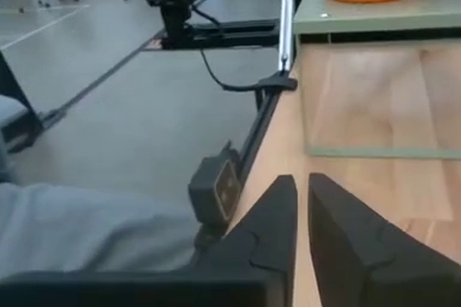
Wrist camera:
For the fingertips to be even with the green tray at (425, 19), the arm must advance 24.8 centimeters.
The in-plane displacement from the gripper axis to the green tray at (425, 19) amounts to 12.6 centimeters right and 2.3 centimeters up.
